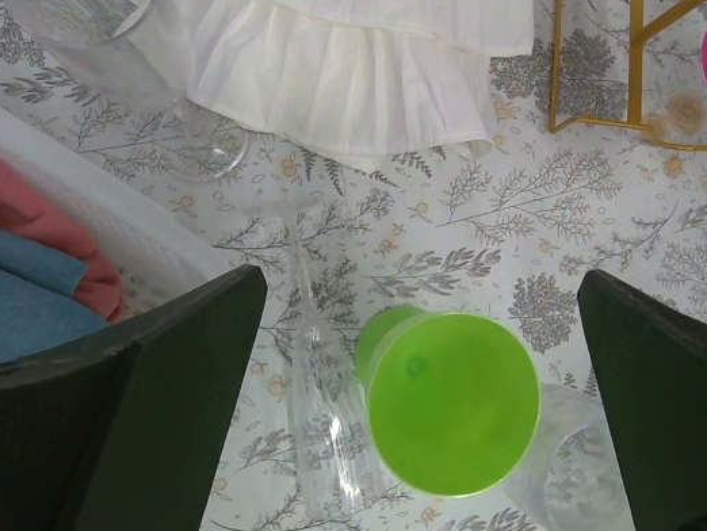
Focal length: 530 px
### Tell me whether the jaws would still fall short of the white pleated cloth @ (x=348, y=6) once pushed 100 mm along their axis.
yes

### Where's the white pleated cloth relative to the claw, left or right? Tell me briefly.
From what I can see, left.

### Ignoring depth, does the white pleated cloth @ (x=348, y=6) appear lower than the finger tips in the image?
No.

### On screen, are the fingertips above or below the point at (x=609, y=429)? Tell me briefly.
In the 2D image, the fingertips are above the point at (x=609, y=429).

